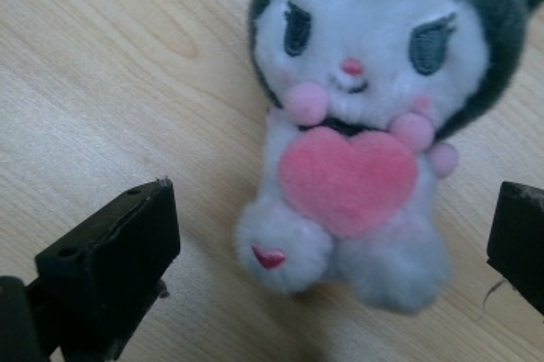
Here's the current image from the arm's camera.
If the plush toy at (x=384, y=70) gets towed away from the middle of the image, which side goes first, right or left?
Right.
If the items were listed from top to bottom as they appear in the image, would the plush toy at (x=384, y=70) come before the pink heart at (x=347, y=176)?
Yes.
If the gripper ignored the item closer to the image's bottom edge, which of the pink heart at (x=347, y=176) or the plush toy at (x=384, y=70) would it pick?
The plush toy.
